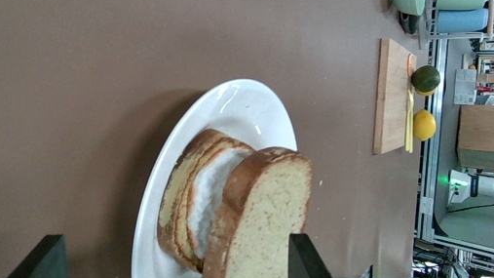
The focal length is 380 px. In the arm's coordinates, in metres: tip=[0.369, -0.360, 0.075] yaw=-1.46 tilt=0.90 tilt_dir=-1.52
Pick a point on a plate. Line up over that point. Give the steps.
Plate: pixel (245, 109)
Going straight down, the gripper lands at: (68, 196)
Gap right in the image ≈ 0.154 m
Gap up in the image ≈ 0.031 m
Image right, in the arm's axes = (cos(yaw), sin(yaw)) = (cos(-1.46), sin(-1.46)) = (0.111, -0.994)
Image up, in the arm's axes = (-sin(yaw), cos(yaw)) = (0.994, 0.111)
Move = gap right × image right + gap up × image up = 0.154 × (0.111, -0.994) + 0.031 × (0.994, 0.111) = (0.048, -0.150) m
Goal = tip + move = (0.369, -0.360) + (0.048, -0.150) = (0.417, -0.510) m
Length of the move = √(0.048² + (-0.150)²) = 0.157 m
Lined up to begin with (within 0.02 m)? 0.157 ≥ 0.02, so no
